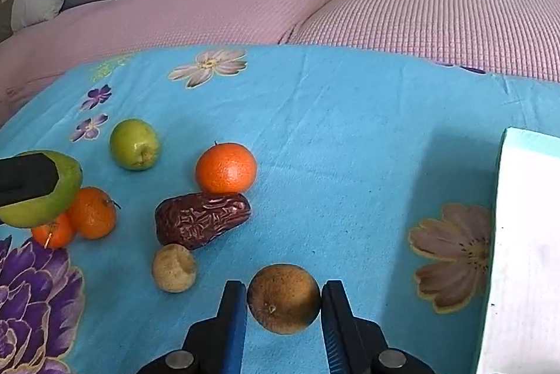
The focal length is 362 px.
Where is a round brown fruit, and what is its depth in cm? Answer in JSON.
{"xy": [283, 306], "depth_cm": 11.3}
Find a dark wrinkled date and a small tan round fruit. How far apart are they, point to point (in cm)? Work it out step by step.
Dark wrinkled date: at (202, 219), depth ≈ 19.3 cm
Small tan round fruit: at (174, 267), depth ≈ 17.4 cm
Gap in the image plane ≈ 2.5 cm
Depth gap = 19.3 - 17.4 = 1.9 cm
Straight-line distance = √(gap in the image plane² + depth gap²) = √(2.5² + 1.9²) = 3.1 cm
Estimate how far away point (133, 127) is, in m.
0.254
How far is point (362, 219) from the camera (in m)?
0.195
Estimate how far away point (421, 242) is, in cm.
17.9
